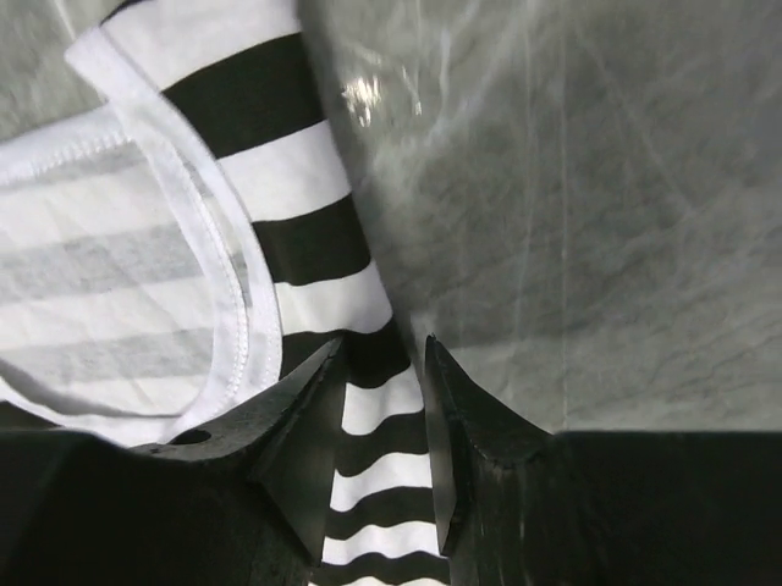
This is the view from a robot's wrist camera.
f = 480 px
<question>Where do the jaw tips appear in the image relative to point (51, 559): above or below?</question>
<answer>above</answer>
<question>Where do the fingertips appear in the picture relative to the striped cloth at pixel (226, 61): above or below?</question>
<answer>below</answer>
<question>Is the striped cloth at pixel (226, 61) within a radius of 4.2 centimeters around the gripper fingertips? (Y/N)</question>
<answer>N</answer>
